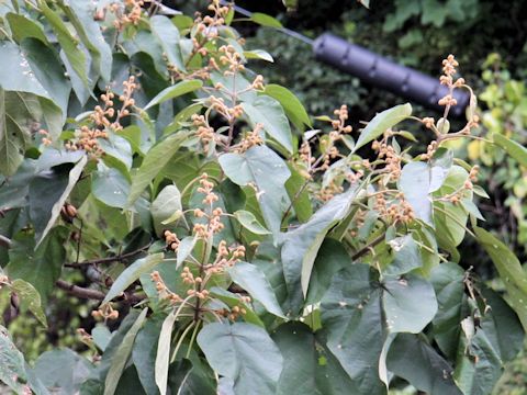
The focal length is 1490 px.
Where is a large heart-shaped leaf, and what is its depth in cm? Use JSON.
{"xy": [262, 179], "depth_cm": 188.6}
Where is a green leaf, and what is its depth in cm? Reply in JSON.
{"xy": [310, 245], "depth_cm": 185.3}
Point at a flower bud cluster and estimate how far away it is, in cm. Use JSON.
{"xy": [103, 121], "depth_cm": 196.5}
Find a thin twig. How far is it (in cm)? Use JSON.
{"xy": [109, 258], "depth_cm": 214.0}
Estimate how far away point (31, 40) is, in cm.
191.2
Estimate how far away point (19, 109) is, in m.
1.91
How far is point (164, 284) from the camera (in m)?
1.79
